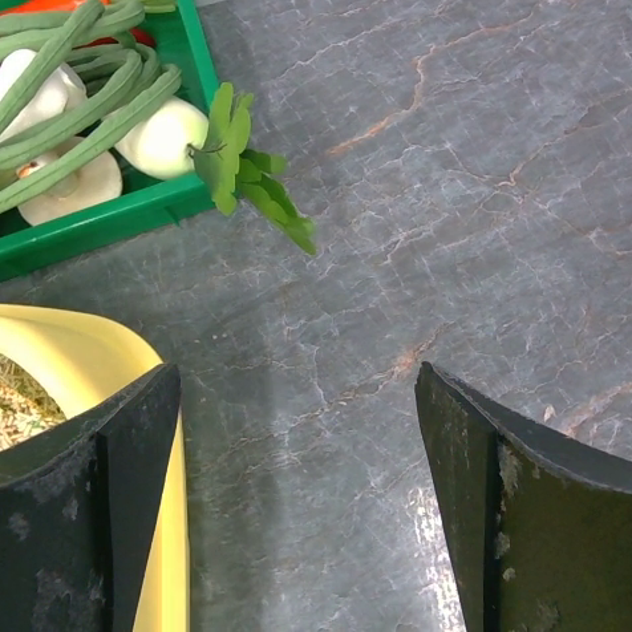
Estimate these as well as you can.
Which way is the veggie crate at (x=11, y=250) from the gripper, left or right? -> Left.
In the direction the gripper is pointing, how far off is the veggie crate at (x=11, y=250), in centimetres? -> 17.0 cm.
